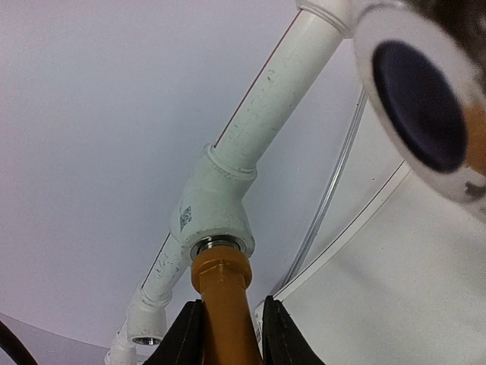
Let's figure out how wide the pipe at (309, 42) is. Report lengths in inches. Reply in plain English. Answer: The true width of the pipe at (309, 42) is 0.9 inches.
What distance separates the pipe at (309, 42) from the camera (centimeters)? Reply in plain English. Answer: From the viewpoint of this photo, the pipe at (309, 42) is 9.9 centimeters away.
